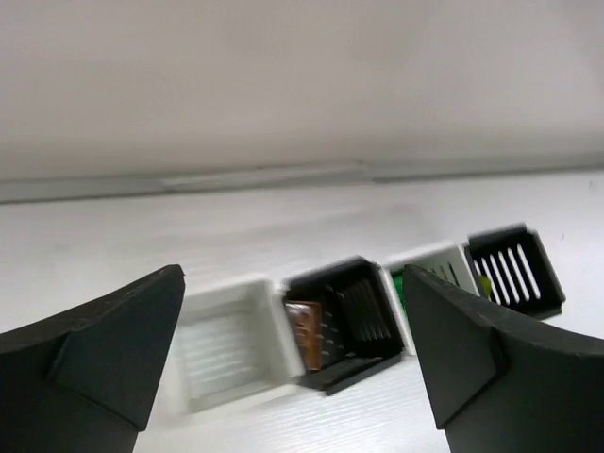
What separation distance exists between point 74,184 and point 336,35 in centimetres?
29.4

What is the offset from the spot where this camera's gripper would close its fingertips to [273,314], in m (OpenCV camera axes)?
(-0.016, 0.042, 0.111)

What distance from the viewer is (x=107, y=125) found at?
311mm

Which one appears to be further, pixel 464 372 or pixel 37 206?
pixel 37 206

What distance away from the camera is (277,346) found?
0.259 metres

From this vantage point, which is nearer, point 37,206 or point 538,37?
point 538,37

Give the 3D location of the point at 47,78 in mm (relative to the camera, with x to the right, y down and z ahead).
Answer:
(-176, -105, 251)

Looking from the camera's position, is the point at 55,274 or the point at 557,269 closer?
the point at 55,274

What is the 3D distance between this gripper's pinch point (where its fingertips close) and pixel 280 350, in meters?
0.124

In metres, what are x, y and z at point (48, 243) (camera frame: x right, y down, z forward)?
(-0.235, 0.011, 0.335)

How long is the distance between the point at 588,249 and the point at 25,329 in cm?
59.6

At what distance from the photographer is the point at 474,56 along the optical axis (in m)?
0.308

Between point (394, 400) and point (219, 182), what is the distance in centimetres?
28.9

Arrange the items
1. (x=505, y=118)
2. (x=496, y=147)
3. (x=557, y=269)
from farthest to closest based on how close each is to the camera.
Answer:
(x=496, y=147) > (x=557, y=269) > (x=505, y=118)

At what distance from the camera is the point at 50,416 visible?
7.4 centimetres

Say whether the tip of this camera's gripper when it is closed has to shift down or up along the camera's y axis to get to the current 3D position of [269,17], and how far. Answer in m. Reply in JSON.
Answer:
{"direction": "up", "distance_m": 0.153}

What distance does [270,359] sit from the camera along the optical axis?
315 mm

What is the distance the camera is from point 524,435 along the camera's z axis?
71 mm

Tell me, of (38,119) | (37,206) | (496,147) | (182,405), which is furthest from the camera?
(496,147)

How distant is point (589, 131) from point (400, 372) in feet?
1.385

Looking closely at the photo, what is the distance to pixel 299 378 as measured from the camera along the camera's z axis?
249 millimetres

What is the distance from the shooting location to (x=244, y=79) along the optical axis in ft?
0.944

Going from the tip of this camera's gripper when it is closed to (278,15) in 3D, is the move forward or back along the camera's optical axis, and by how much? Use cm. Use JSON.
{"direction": "forward", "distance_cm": 8.4}

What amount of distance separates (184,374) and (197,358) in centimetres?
1.7

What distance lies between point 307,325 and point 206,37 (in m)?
0.253

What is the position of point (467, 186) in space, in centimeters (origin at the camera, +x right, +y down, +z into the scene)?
(20.9, -5.8, 47.1)

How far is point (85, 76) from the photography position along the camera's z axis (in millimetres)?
255
